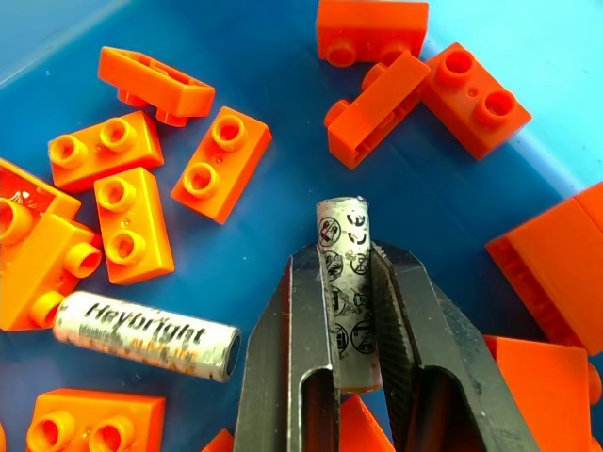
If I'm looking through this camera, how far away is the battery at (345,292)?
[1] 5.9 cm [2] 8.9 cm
[2]

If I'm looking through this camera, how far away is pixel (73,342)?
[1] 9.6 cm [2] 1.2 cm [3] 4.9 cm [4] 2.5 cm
[1]

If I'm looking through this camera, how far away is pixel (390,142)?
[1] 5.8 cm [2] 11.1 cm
[2]

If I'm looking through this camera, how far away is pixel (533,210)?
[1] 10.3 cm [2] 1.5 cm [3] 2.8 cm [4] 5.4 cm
[1]

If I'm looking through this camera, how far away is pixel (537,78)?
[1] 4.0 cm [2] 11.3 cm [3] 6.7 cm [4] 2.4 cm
[2]

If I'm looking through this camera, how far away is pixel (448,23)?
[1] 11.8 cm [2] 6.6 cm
[1]

